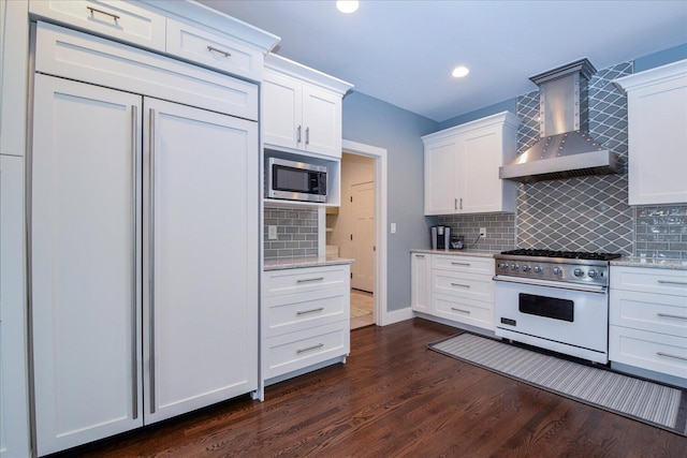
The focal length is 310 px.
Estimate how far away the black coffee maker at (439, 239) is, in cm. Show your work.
Opposite edges: (441, 225), (441, 249)
Real size: about 32.9 cm
Apparent size = 249 - 225 = 24 px
Depth = focal length * real size / apparent size = 310 * 32.9 / 24 = 425.0 cm
